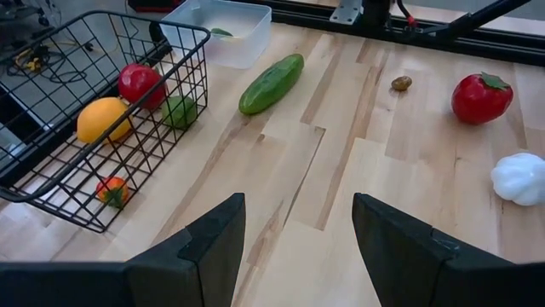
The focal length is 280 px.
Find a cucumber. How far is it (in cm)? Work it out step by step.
Location: (277, 79)
Edges: (261, 73), (283, 96)
Size in the image = √((283 − 261)² + (96 − 73)²) = 32 px
True size ≈ 5.0 cm
Distance from the camera = focal length × true size ÷ size in the image = 280 × 5.0 ÷ 32 = 43.8 cm
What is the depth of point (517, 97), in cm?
43.7
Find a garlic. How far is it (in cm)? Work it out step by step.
Location: (517, 174)
Edges: (517, 153), (517, 204)
Size in the image = 204 − 153 = 51 px
True size ≈ 5.8 cm
Distance from the camera = focal length × true size ÷ size in the image = 280 × 5.8 ÷ 51 = 31.8 cm
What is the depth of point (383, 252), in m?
0.081
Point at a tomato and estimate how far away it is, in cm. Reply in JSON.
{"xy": [483, 94], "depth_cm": 36.3}
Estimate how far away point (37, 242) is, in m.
0.317
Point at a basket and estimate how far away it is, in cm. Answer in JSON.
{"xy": [46, 188], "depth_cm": 21.5}
